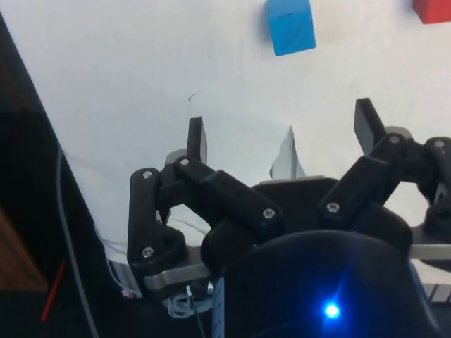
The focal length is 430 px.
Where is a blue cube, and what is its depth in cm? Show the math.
Location: (290, 20)
Endpoints: (269, 28), (312, 23)
Size in pixels = sqrt((312 - 269)^2 + (28 - 23)^2) = 43 px
Actual size ≈ 4.8 cm
Distance from the camera = focal length * actual size / size in pixels = 430 * 4.8 / 43 = 48.0 cm
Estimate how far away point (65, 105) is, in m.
0.65
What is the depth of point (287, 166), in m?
0.70
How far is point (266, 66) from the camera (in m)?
0.58
